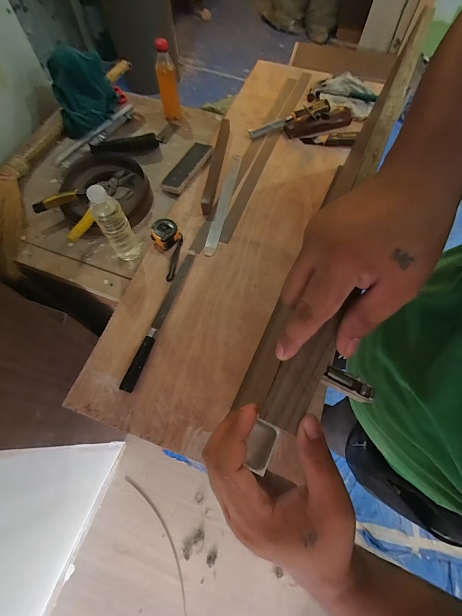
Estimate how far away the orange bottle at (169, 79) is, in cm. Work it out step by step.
Opposite edges: (159, 37), (174, 121)
Physical span ≈ 23.9 cm
Apparent span = sqrt((174 - 159)^2 + (121 - 37)^2) = 85 px
Focal length ≈ 280 px
Distance = focal length * physical span / apparent span = 280 * 23.9 / 85 = 78.7 cm
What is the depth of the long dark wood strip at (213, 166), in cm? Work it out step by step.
Opposite edges: (226, 118), (204, 215)
Physical span ≈ 26.6 cm
Apparent span = sqrt((226 - 204)^2 + (215 - 118)^2) = 99 px
Distance = focal length * physical span / apparent span = 280 * 26.6 / 99 = 75.2 cm
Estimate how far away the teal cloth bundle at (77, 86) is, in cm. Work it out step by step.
Opposite edges: (60, 44), (86, 134)
Physical span ≈ 25.9 cm
Apparent span = sqrt((86 - 60)^2 + (134 - 44)^2) = 94 px
Distance = focal length * physical span / apparent span = 280 * 25.9 / 94 = 77.1 cm
